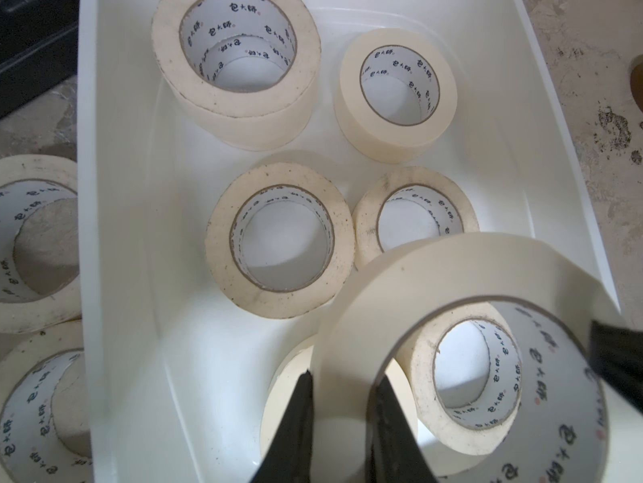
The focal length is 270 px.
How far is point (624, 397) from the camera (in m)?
0.07
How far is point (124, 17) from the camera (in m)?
0.18
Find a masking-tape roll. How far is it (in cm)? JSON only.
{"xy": [205, 34], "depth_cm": 21.3}
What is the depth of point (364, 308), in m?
0.08
